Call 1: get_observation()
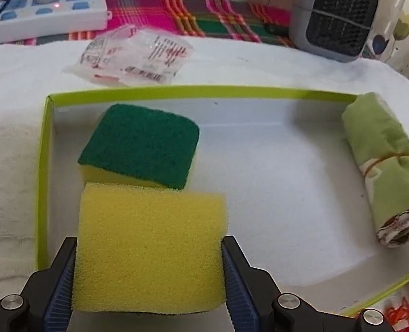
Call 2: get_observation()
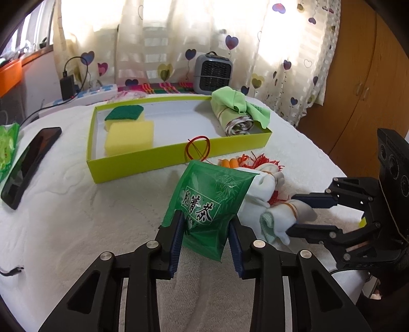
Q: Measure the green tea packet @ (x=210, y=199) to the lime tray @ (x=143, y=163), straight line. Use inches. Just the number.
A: 3.7
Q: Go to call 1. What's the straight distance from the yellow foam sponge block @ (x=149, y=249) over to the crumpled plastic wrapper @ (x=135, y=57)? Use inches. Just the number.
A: 6.9
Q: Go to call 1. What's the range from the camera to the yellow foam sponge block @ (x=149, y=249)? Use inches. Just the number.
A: 4.1
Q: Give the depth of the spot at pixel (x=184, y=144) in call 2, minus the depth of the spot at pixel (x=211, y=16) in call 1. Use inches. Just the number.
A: -7.6
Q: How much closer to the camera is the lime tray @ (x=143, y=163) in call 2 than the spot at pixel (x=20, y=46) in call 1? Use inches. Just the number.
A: 2.7
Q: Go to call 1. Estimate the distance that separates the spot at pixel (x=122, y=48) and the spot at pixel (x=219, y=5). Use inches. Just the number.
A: 9.3
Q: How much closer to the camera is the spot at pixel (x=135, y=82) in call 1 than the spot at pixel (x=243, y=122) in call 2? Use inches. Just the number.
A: 1.5
